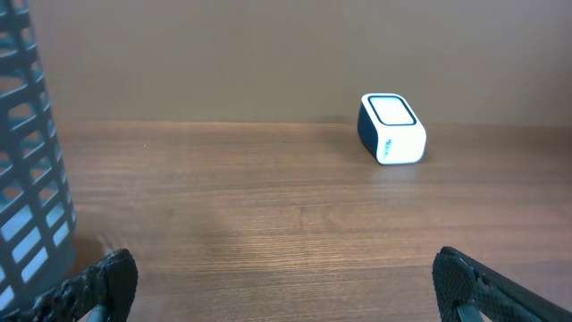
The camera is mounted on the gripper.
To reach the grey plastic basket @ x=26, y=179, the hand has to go left.
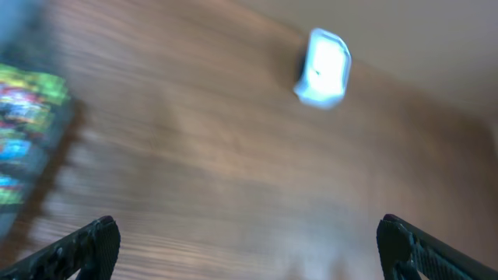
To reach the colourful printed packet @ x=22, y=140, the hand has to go left.
